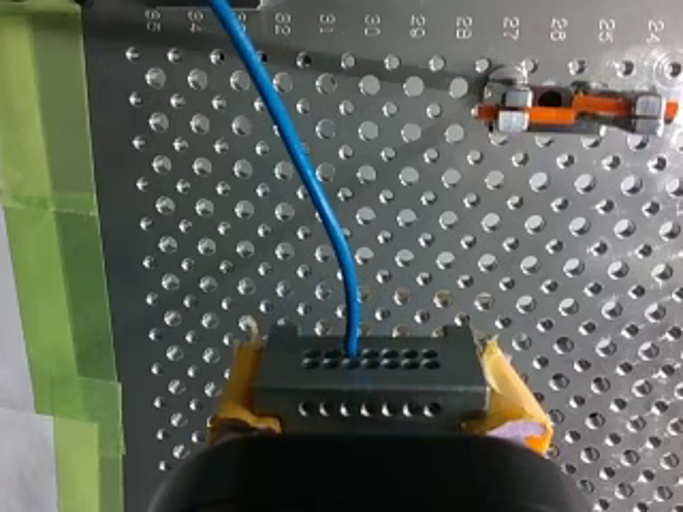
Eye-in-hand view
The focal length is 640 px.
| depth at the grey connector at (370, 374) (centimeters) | 11 |
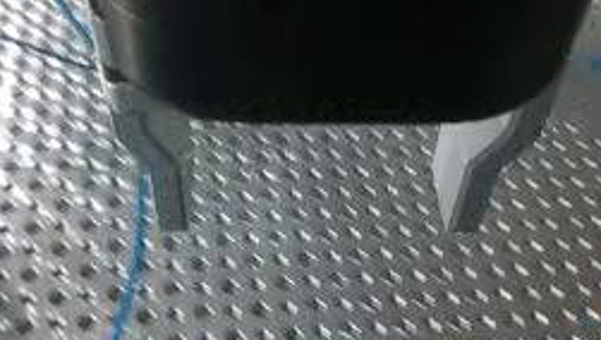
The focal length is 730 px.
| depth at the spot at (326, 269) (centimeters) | 38 |
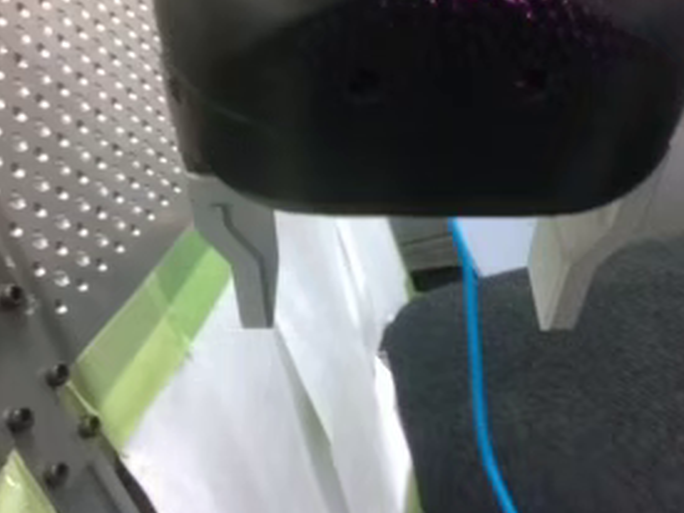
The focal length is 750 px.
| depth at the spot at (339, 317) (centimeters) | 75 |
